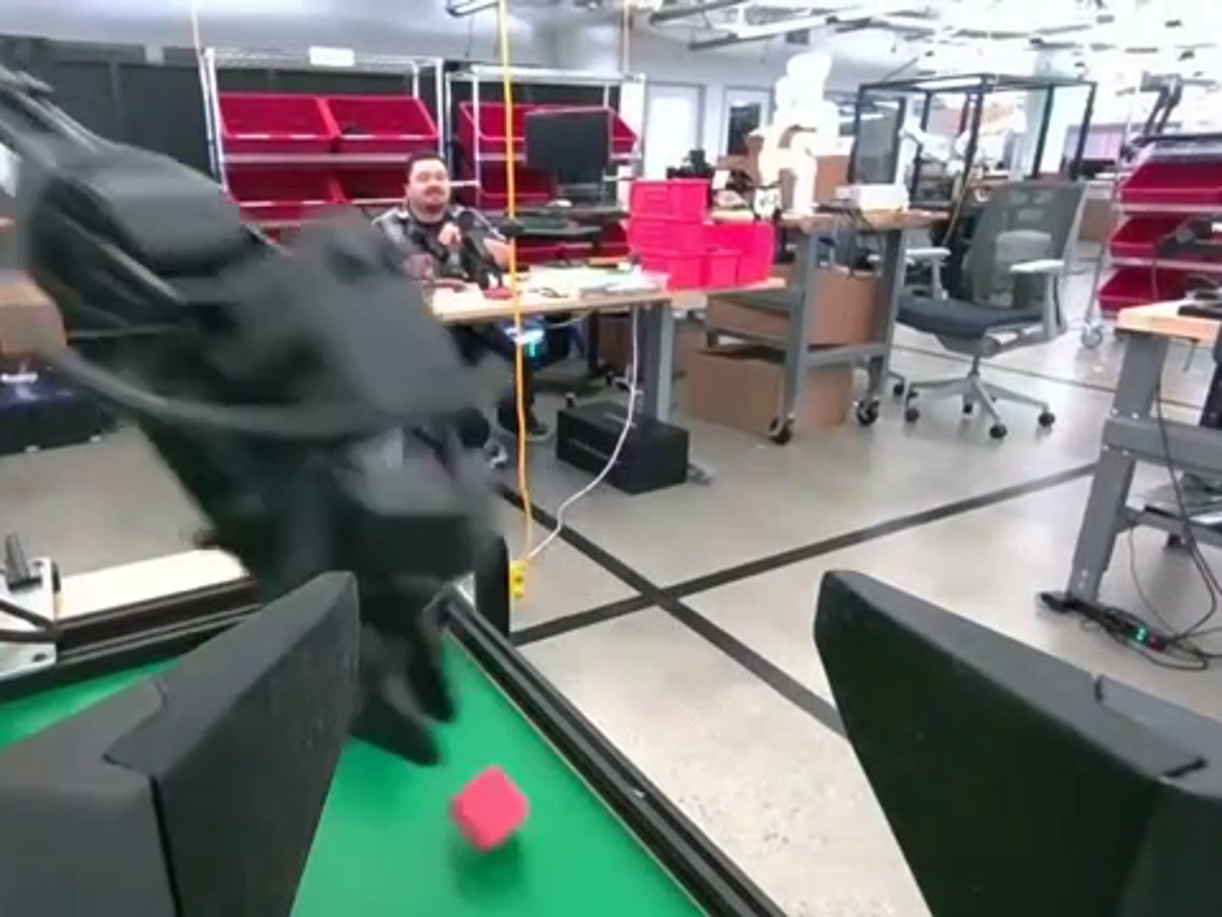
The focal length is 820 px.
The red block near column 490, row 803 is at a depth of 44.5 centimetres.
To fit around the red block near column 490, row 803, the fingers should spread 3.5 centimetres.
